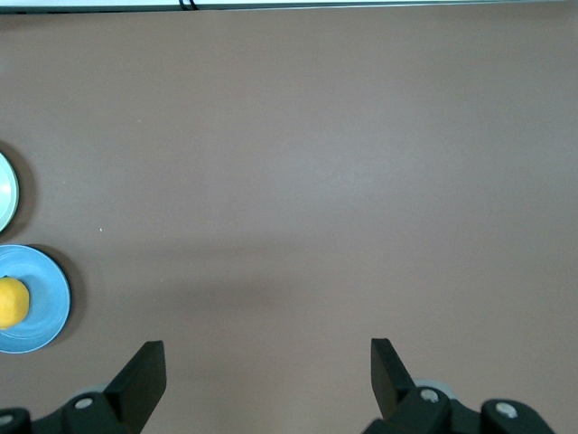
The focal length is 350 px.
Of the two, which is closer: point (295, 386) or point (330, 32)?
point (330, 32)

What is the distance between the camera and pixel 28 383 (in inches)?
25.90

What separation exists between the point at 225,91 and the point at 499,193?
0.529 metres

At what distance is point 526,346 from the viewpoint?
2.127 feet

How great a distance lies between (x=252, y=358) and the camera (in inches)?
25.67

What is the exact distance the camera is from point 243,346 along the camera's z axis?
651 mm

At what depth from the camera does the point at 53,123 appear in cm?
62.8

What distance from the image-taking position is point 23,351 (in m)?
0.632

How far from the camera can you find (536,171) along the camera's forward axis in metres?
0.628

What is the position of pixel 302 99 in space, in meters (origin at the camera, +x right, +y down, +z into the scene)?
(0.019, -0.213, 0.623)

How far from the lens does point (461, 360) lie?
2.135 ft

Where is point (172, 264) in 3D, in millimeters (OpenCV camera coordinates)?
(-220, 85, 642)

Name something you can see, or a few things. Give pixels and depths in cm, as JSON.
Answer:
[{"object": "lemon", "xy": [11, 303], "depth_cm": 59.1}, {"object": "blue plate", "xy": [48, 308], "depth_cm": 63.9}]

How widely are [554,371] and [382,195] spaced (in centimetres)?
46.6

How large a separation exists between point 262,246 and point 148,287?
22.5 cm

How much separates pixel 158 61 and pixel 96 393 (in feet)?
2.091
